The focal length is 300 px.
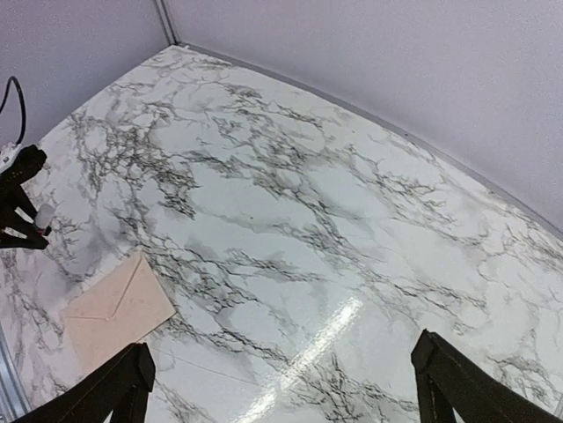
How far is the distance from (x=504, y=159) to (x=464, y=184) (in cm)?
7.8

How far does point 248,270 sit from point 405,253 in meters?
0.197

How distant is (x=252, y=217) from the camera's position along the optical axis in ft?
1.336

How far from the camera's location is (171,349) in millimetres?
317

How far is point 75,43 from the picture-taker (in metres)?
0.592

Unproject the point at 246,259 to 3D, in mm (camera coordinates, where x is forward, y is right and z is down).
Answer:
(374, -34, 62)

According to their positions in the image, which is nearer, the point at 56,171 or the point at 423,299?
the point at 423,299

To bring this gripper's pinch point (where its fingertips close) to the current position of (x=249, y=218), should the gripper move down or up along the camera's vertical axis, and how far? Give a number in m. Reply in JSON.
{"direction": "up", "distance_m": 0.041}

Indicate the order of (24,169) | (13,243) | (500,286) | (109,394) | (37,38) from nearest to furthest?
(109,394) → (24,169) → (13,243) → (500,286) → (37,38)

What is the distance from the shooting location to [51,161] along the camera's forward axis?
1.796 feet

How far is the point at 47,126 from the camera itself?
64.7 centimetres

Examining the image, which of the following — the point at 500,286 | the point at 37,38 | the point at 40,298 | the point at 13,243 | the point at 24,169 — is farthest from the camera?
the point at 37,38

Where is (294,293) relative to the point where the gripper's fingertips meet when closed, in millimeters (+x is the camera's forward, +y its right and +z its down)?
(249, 22, 45)

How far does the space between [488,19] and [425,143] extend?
0.230 m

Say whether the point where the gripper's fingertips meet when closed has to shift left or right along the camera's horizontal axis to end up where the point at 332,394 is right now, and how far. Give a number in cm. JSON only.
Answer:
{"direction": "right", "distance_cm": 5.9}

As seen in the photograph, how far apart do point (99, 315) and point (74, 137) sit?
45.1 centimetres

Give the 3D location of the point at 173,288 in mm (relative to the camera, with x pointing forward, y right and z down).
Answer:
(361, -127, 99)

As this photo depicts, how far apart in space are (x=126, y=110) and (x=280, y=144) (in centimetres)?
38.1

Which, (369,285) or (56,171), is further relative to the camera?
(56,171)

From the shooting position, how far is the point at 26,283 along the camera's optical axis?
38.4 centimetres

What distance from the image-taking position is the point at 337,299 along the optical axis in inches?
13.08

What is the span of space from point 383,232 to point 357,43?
30.1 cm

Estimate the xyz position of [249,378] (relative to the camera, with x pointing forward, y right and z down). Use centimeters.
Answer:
(29.3, -2.7, 18.1)

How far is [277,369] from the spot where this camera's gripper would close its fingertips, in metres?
0.234

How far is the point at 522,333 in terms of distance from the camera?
10.50 inches

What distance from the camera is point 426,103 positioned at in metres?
0.414

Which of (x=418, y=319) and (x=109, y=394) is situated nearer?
(x=109, y=394)
